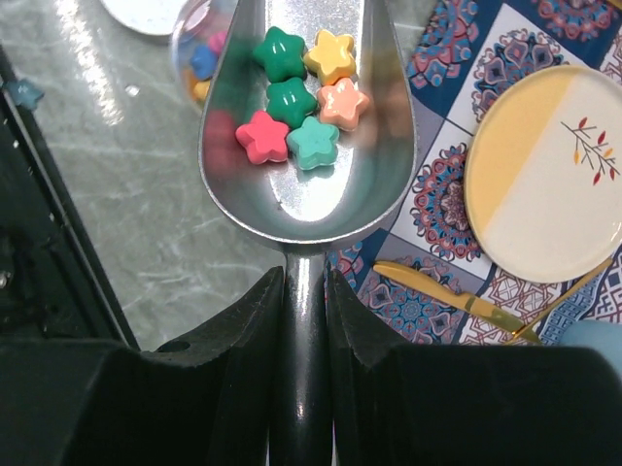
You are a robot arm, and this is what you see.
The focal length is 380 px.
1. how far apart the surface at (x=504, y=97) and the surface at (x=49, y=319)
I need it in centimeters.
43 cm
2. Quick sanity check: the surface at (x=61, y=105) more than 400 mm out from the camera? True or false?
False
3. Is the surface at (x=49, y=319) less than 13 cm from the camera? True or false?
False
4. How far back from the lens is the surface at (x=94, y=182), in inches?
12 in
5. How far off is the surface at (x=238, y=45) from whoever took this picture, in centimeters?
15 cm
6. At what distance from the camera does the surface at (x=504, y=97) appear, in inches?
14 in
